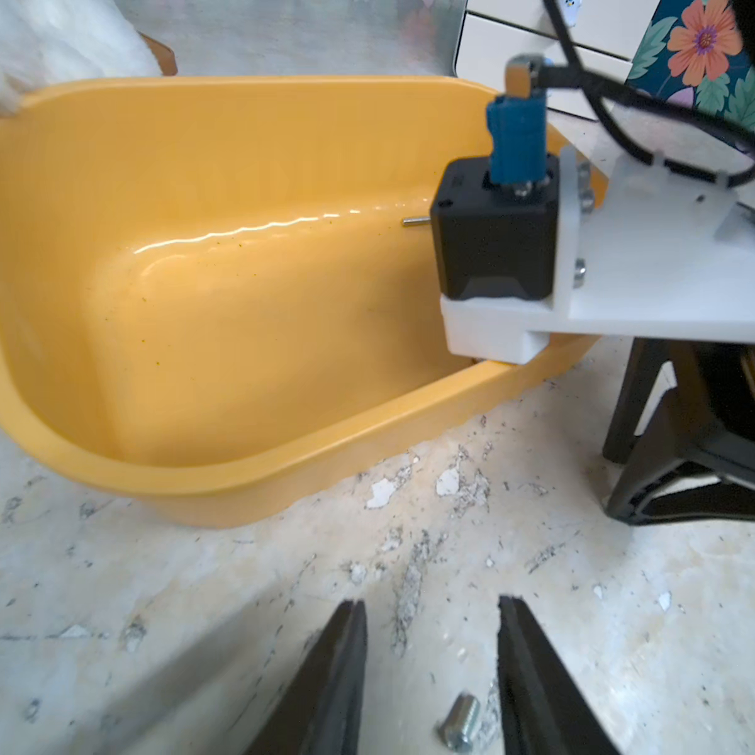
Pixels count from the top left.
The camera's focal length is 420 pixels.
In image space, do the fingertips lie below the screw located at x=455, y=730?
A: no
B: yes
A

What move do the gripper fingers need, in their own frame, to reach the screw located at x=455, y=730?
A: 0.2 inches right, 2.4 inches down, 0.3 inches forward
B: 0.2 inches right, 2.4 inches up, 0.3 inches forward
A

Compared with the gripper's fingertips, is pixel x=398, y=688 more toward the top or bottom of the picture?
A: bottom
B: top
A

